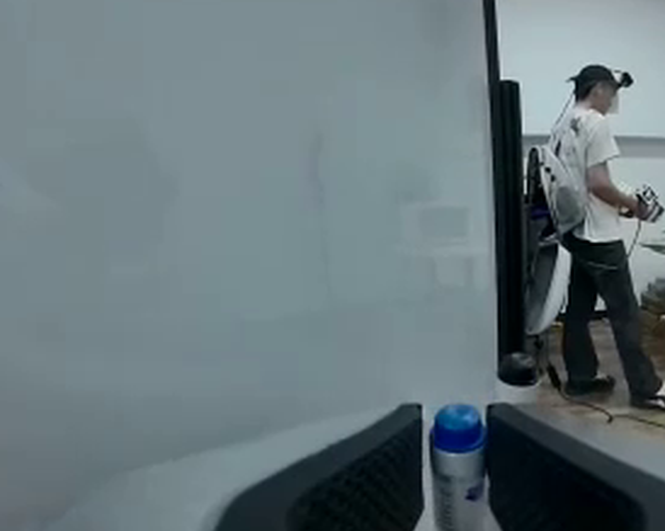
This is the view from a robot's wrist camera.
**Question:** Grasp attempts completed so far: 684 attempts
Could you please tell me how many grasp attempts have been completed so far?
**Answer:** 684 attempts

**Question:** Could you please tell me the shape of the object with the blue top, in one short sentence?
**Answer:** It is an upright cylinder with a rounded top.

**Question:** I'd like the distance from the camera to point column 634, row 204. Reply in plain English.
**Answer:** From where the picture was taken, point column 634, row 204 is about 1.18 metres away.

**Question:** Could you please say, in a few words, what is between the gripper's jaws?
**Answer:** A small blue-capped cylindrical container

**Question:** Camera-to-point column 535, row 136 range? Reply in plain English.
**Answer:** The range from the camera to point column 535, row 136 is 2.25 metres.

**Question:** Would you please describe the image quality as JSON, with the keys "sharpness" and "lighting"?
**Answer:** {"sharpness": "soft and slightly blurry", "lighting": "dim and muted"}

